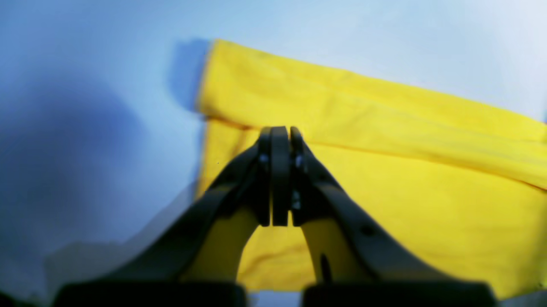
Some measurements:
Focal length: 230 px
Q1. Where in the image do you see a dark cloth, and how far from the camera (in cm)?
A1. not found

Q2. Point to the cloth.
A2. column 384, row 170

